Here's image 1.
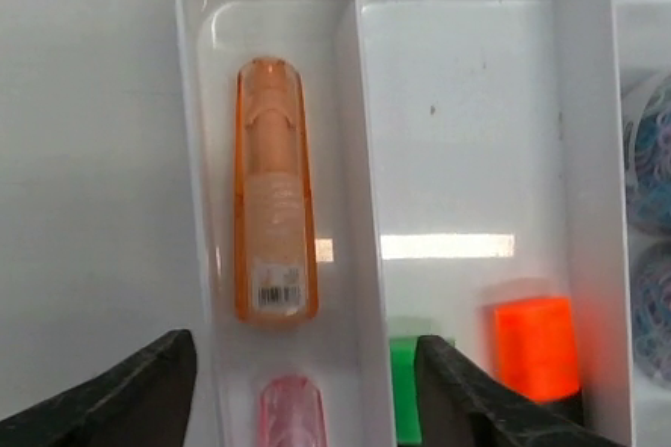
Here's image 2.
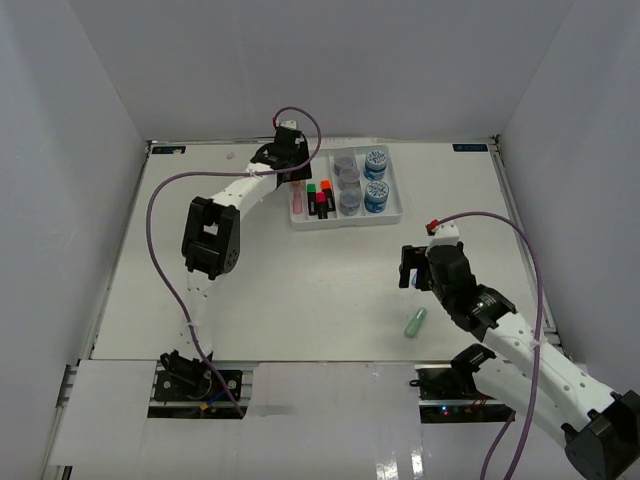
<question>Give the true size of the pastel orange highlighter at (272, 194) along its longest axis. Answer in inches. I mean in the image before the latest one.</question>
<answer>3.3 inches</answer>
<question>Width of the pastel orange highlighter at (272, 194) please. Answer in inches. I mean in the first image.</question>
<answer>0.9 inches</answer>
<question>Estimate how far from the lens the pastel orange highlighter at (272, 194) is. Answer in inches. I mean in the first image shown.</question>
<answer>7.3 inches</answer>
